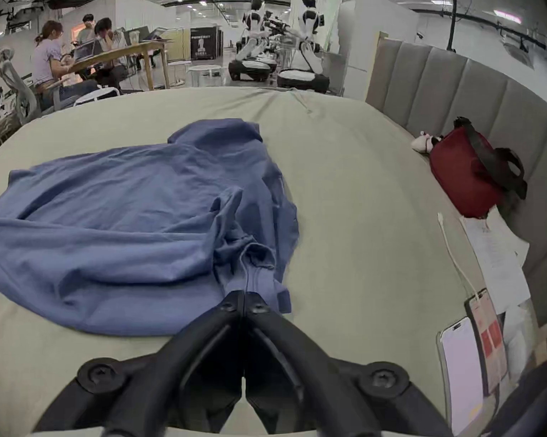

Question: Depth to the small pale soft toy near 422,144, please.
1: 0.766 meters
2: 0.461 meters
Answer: 2

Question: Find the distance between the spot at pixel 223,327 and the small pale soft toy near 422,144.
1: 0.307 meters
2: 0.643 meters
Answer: 2

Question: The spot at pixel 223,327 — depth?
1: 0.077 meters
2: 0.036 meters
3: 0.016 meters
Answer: 1

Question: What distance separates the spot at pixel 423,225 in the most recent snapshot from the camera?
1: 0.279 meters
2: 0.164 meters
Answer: 1

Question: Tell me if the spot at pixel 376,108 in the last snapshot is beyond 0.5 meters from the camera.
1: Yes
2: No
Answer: 1

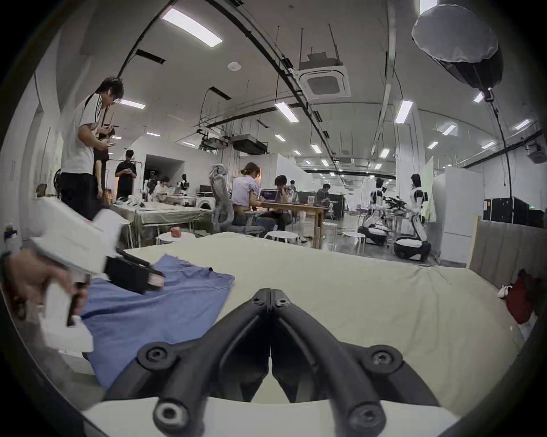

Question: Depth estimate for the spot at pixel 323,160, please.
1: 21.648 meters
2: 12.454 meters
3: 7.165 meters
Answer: 3

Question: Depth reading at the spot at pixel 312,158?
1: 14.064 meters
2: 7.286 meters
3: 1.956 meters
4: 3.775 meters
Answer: 2

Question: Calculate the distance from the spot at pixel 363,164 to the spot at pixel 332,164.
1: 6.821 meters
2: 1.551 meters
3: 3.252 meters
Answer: 2

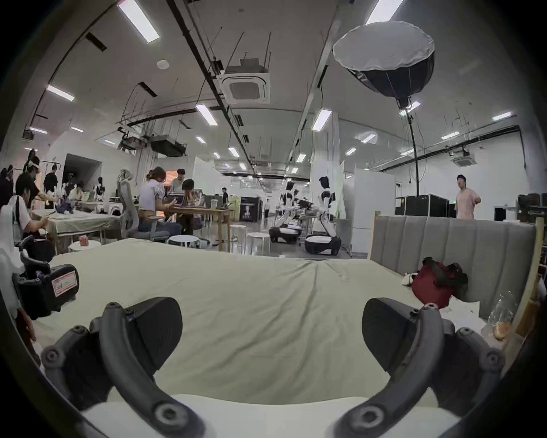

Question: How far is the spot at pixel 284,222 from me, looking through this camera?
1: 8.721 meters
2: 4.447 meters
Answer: 2

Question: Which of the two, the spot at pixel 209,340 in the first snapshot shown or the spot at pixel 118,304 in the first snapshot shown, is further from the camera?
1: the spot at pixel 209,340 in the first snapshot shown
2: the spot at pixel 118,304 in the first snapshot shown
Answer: 2

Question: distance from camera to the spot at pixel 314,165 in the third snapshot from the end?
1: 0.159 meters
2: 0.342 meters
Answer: 2

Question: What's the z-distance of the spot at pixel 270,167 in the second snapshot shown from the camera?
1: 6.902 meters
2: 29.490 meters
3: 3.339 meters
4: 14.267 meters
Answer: 1

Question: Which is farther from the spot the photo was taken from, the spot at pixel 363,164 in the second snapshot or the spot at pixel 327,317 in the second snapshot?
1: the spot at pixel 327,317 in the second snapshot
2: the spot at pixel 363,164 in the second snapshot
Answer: 2

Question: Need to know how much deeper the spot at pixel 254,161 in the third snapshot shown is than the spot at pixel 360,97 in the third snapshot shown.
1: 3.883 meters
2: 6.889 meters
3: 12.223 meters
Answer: 1

